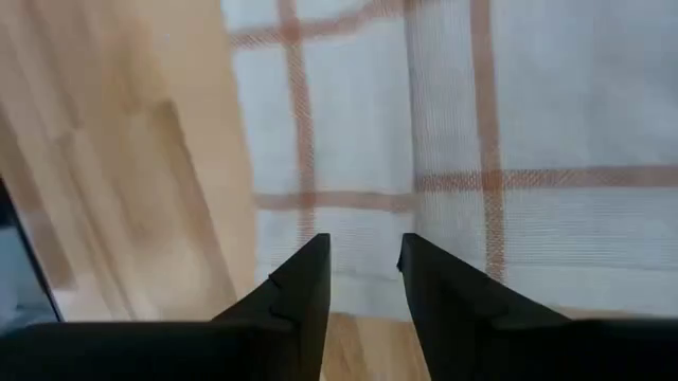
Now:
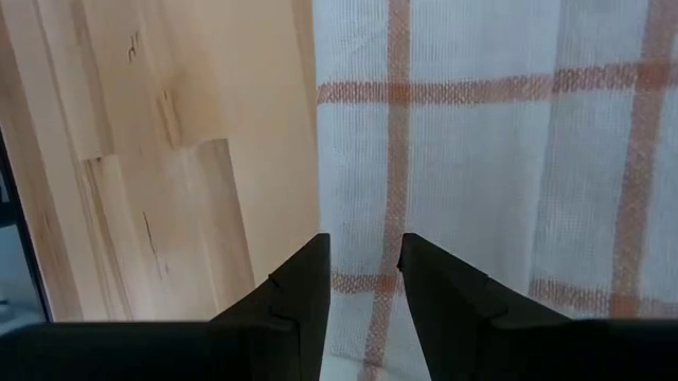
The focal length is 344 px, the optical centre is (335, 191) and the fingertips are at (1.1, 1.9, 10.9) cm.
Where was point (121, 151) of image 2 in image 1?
[86, 126]
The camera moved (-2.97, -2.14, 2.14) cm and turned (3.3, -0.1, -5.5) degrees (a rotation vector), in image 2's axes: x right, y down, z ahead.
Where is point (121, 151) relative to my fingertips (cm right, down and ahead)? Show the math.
Match in image 1: (86, 126)
Lens distortion: small
Without the rotation = (86, 126) rotated by (-3.3, 0.1, 5.5) degrees = (96, 123)
Disparity in y = 123 - 151 = -28 px
Pixels from centre = 123 - 191 = -68 px
Depth = (focal length * move down - pixels from centre * move ahead) / disparity = (344 * (-2.14) - (-68) * 2.14) / (-28) = (-736.16 - (-145.52)) / (-28) = -590.64 / (-28) = 21.1 cm
Right of the camera: about -13.3 cm
Down from the camera: about -2.5 cm
Offset = (right, down, depth) - fingertips = (-13.3, -2.5, 21.1) - (1.1, 1.9, 10.9) = (-14.4, -4.4, 10.2) cm
Between the fingers? no
